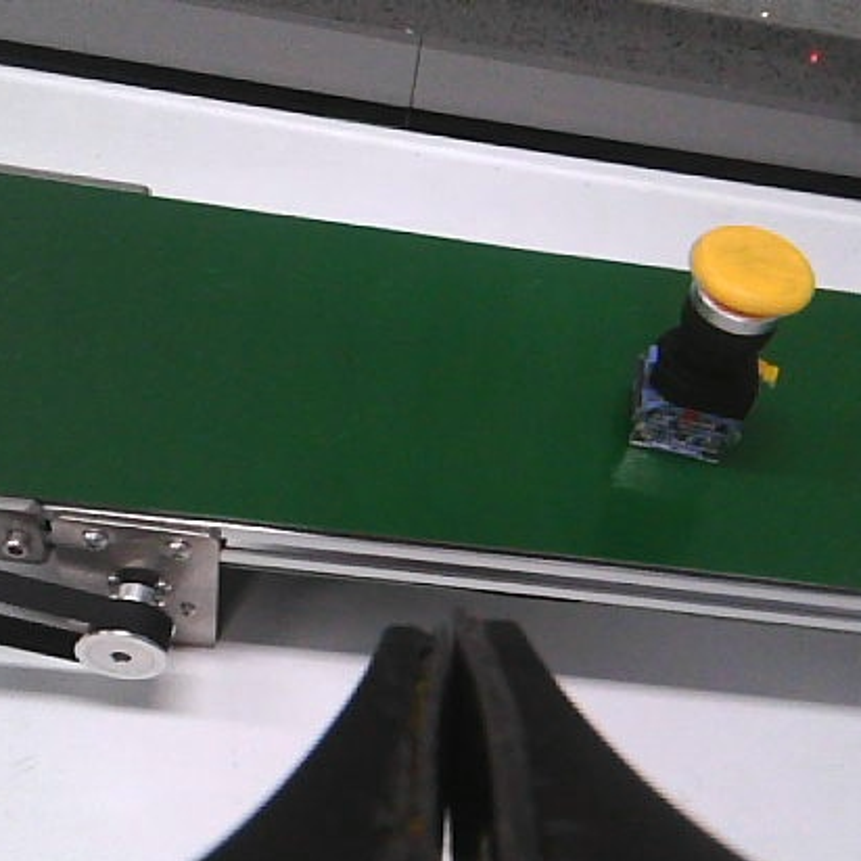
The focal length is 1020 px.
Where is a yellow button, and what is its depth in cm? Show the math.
Position in the image: (751, 270)
Edges: (692, 271), (811, 271)
Apparent size = 811 - 692 = 119 px
Actual size: about 3.5 cm
Distance from the camera = focal length * actual size / apparent size = 1020 * 3.5 / 119 = 30.0 cm
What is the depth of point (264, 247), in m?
0.39
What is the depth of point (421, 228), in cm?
52.5
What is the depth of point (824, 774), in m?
0.36
